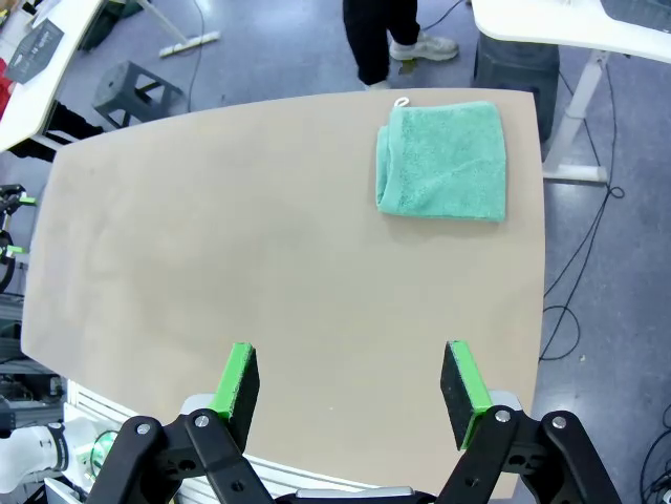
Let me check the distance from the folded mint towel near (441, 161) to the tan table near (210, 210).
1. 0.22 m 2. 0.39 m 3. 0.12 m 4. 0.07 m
2. 0.39 m
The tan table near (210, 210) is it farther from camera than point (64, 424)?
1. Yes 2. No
2. No
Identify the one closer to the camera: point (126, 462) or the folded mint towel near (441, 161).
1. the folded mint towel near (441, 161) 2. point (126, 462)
2. point (126, 462)
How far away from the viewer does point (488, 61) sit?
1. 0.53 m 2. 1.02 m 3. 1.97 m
2. 1.02 m
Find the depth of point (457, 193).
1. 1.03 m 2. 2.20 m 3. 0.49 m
3. 0.49 m
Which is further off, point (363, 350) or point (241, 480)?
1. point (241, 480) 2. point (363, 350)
2. point (363, 350)
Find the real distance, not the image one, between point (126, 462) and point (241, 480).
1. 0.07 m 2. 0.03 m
2. 0.03 m
